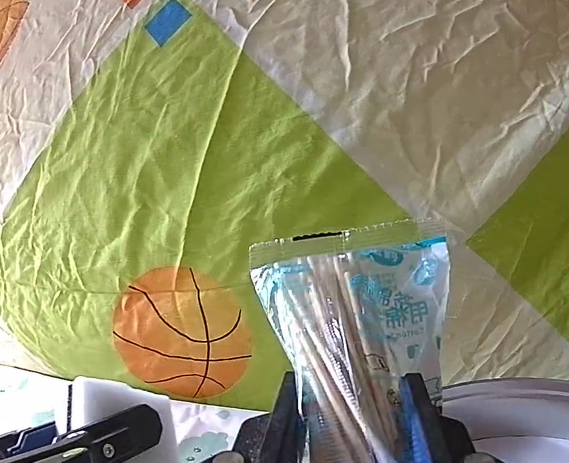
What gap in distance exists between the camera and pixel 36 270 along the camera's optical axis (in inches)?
15.38

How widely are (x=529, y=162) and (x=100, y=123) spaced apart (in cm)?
38.6

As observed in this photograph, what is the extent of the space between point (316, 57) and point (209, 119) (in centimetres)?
10.1

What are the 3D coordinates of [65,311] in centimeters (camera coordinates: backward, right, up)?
(-39.0, -24.0, -7.7)

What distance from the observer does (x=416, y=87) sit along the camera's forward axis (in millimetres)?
300

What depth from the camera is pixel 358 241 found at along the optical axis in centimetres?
14.1

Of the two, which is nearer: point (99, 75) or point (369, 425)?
point (369, 425)

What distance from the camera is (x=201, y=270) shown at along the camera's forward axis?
34.8 centimetres

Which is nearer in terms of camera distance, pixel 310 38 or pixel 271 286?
pixel 271 286

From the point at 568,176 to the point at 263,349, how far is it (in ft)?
1.049

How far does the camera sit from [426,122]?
30.4 centimetres

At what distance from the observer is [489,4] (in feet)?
0.919

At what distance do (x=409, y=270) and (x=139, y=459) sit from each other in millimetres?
126

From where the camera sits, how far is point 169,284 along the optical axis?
356 mm

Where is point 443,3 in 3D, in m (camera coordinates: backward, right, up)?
(-0.288, 0.124, 0.199)

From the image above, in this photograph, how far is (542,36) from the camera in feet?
0.906
